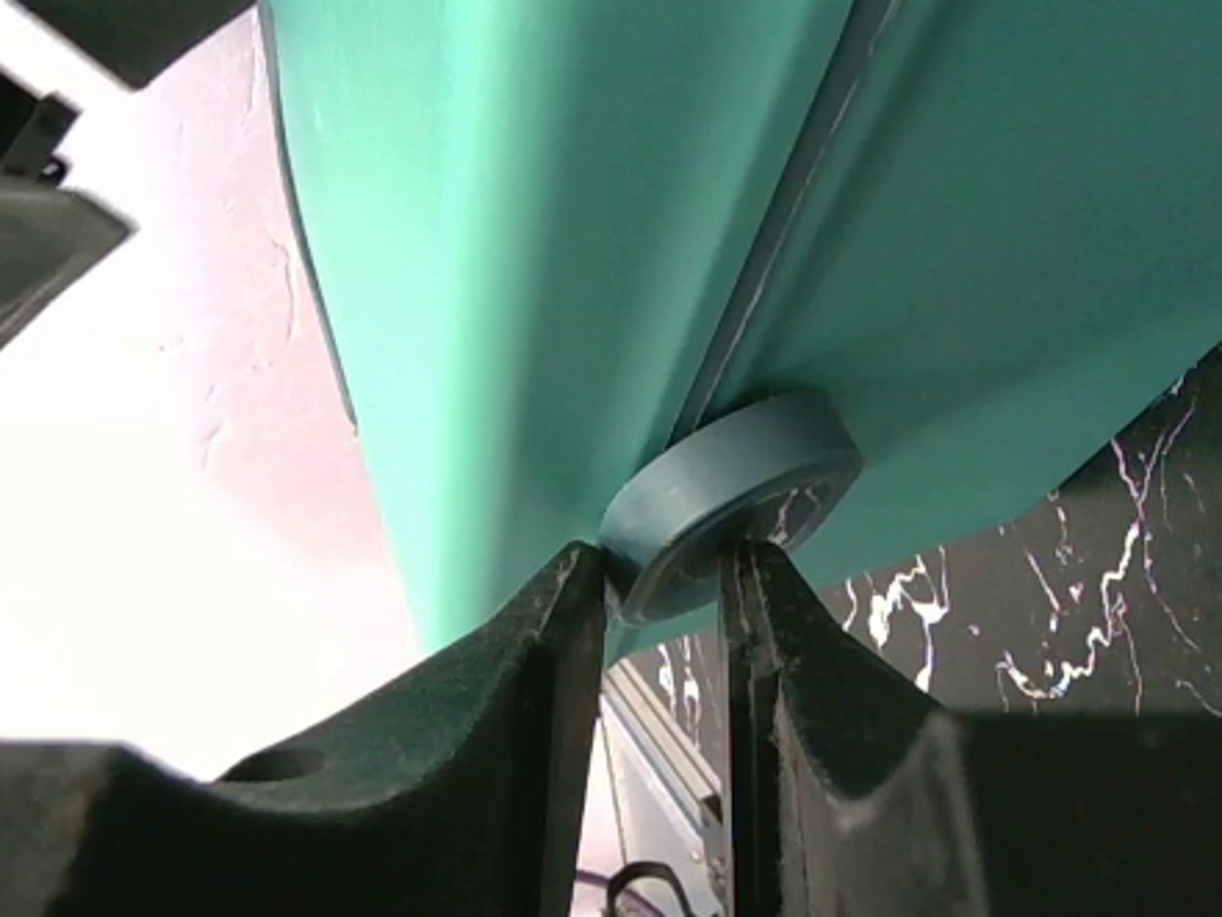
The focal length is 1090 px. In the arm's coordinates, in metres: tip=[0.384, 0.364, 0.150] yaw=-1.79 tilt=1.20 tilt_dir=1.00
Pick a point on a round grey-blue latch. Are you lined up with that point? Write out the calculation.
Round grey-blue latch: pixel (732, 505)
Where the gripper would land if it went straight down: (661, 556)
Gap right in the picture ≈ 0.008 m
Gap up in the picture ≈ 0.012 m
Picture right, in the arm's axes = (cos(yaw), sin(yaw)) = (cos(-1.79), sin(-1.79)) = (-0.217, -0.976)
Picture up, in the arm's axes = (-sin(yaw), cos(yaw)) = (0.976, -0.217)
Move = gap right * picture right + gap up * picture up = 0.008 * (-0.217, -0.976) + 0.012 * (0.976, -0.217) = (0.010, -0.010) m
Goal = tip + move = (0.384, 0.364) + (0.010, -0.010) = (0.394, 0.354) m
Distance to move = sqrt(0.010^2 + (-0.010)^2) = 0.014 m
Lined up (within 0.02 m)? 0.014 < 0.02, so yes
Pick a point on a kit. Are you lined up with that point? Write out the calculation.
Kit: pixel (1082, 95)
Where the gripper would land if it went straight down: (661, 556)
Gap right in the picture ≈ 0.019 m
Gap up in the picture ≈ 0.064 m
Picture right, in the arm's axes = (cos(yaw), sin(yaw)) = (cos(-1.79), sin(-1.79)) = (-0.217, -0.976)
Picture up, in the arm's axes = (-sin(yaw), cos(yaw)) = (0.976, -0.217)
Move = gap right * picture right + gap up * picture up = 0.019 * (-0.217, -0.976) + 0.064 * (0.976, -0.217) = (0.058, -0.032) m
Goal = tip + move = (0.384, 0.364) + (0.058, -0.032) = (0.442, 0.332) m
Distance to move = sqrt(0.058^2 + (-0.032)^2) = 0.066 m
Lined up (within 0.02 m)? 0.066 >= 0.02, so no
